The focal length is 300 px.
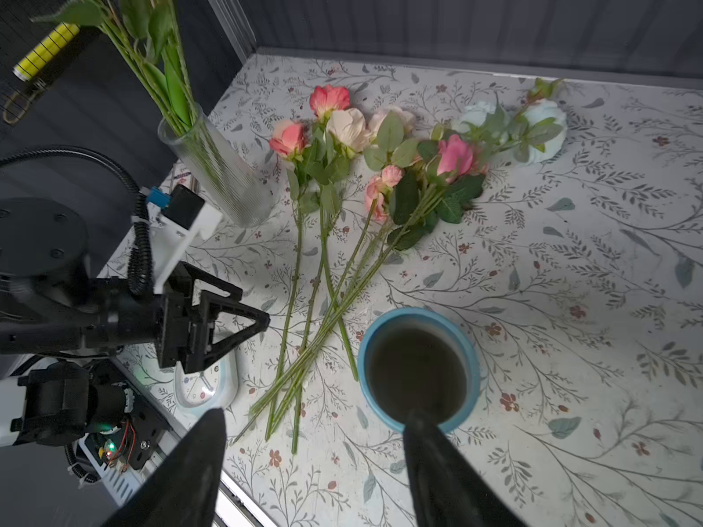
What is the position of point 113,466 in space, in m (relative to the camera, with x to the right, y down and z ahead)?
(-0.358, 0.286, 0.407)

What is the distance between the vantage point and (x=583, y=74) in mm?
491

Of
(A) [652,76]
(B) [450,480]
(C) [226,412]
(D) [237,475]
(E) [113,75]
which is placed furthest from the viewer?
(E) [113,75]

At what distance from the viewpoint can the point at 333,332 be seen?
0.42 m

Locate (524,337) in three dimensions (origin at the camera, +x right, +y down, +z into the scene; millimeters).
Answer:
(200, 81, 377)

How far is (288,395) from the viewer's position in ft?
1.30

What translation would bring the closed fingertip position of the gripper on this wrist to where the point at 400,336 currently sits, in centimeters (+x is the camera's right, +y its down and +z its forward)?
(4.4, -0.3, 11.0)

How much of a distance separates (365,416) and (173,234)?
0.980 ft

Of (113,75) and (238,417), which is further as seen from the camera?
(113,75)

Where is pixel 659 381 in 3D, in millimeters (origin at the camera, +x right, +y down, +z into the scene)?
(306, 111, 341)

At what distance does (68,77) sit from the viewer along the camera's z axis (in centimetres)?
46.7

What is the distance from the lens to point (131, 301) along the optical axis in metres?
0.23

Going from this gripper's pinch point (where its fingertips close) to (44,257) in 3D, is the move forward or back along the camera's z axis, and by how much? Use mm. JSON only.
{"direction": "forward", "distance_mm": 63}

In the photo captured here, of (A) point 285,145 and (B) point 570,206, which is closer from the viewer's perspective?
(B) point 570,206

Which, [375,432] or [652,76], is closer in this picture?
[375,432]

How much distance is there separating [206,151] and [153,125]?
0.37 m

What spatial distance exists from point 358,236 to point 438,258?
0.399 ft

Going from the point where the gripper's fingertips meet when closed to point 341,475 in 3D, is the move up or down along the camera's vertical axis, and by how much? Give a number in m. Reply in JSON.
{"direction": "down", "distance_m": 0.190}

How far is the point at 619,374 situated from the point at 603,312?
62 mm

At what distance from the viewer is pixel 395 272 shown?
438 millimetres

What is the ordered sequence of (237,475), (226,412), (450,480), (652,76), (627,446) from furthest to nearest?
(652,76)
(226,412)
(237,475)
(627,446)
(450,480)

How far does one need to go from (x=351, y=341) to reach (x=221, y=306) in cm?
20.9

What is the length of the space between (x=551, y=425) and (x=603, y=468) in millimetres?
47

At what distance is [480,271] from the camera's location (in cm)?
41.4

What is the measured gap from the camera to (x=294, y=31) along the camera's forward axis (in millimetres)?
673

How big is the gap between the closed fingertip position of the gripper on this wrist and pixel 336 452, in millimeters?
325

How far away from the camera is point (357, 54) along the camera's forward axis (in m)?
0.65
